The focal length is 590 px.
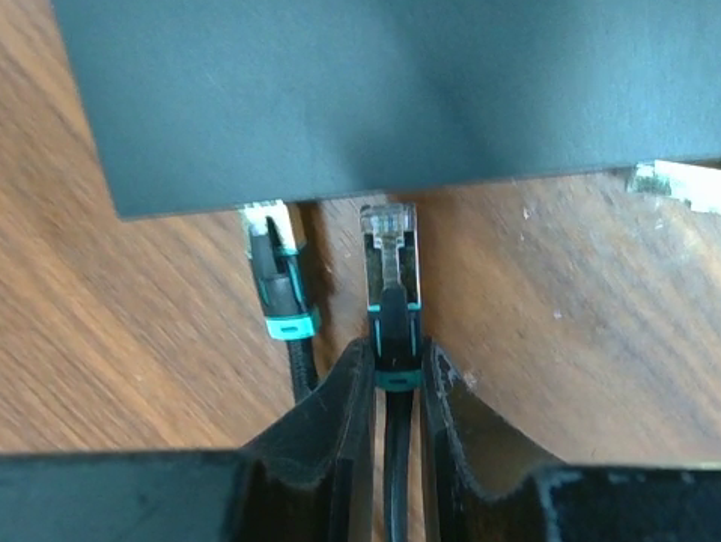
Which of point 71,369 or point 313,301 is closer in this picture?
point 313,301

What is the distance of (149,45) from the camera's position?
4.39 inches

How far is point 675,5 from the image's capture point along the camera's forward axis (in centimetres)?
9.2

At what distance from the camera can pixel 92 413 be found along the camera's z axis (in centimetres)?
18.2

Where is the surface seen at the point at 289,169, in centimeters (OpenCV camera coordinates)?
(-1.3, -1.9, 11.5)

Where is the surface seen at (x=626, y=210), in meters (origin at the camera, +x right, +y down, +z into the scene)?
(0.060, -0.014, 0.129)

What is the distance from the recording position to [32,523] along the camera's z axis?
0.033 m

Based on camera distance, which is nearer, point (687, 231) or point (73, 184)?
point (687, 231)

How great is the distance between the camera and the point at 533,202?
0.133 m

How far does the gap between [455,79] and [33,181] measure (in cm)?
11.4

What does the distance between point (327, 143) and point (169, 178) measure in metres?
0.034

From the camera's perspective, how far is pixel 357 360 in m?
0.126

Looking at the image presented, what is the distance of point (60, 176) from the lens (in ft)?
0.509

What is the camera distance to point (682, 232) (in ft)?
0.422

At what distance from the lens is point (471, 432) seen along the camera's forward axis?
8.8 centimetres

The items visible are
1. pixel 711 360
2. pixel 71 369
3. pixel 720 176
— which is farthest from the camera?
pixel 71 369

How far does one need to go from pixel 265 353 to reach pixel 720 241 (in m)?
0.116

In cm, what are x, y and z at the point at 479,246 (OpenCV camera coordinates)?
(2.8, -0.6, 14.0)

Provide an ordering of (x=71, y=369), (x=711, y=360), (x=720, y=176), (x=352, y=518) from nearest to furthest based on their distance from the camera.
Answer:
(x=352, y=518) → (x=720, y=176) → (x=711, y=360) → (x=71, y=369)

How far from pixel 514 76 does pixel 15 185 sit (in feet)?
0.425

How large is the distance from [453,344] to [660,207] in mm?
59

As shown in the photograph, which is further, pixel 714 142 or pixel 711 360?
pixel 711 360

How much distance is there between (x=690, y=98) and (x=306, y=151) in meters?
0.069
